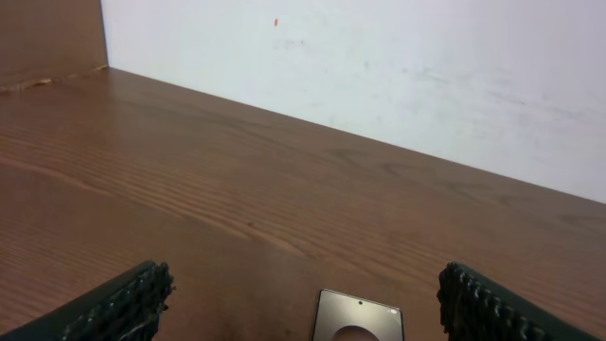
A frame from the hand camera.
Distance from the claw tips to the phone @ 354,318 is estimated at 20 cm.
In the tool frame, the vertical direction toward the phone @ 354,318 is down.
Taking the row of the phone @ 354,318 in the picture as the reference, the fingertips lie above it.
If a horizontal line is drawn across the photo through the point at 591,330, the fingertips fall above it.
